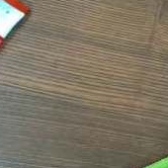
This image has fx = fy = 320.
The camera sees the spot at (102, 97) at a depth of 27.4 cm.
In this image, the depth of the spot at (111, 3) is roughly 27.2 cm.
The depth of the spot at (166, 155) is 28.2 cm.
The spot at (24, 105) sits 26.7 cm from the camera.
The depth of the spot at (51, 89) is 26.9 cm.
